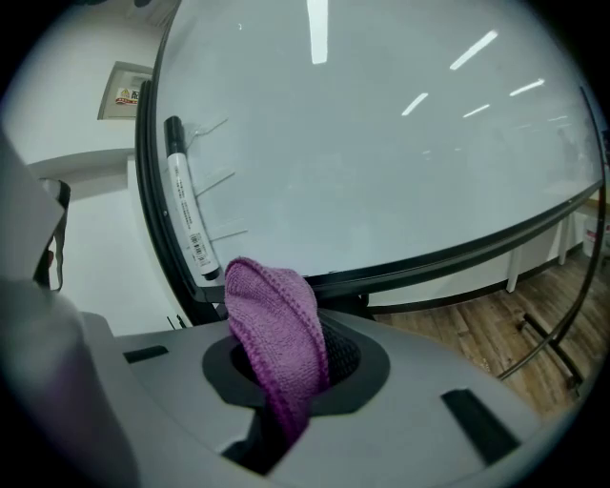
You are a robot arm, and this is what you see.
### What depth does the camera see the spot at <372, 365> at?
It's about 5.2 centimeters away.

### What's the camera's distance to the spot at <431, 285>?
The depth is 73.3 centimeters.

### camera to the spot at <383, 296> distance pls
Roughly 86.4 centimeters.

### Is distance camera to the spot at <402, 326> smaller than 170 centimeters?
yes

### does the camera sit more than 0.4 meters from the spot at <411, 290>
yes

